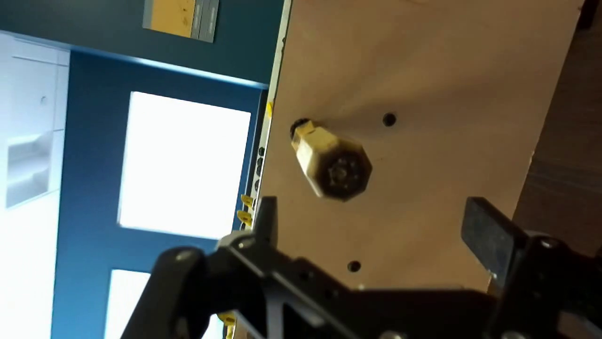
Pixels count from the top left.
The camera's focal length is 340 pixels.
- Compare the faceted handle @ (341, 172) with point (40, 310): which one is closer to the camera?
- the faceted handle @ (341, 172)
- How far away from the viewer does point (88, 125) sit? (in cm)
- 266.5 cm
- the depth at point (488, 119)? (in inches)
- 14.4 in
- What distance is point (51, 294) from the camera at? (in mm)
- 2971 mm
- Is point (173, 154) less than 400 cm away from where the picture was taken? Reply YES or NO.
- YES
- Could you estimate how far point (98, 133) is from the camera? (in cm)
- 269.0 cm
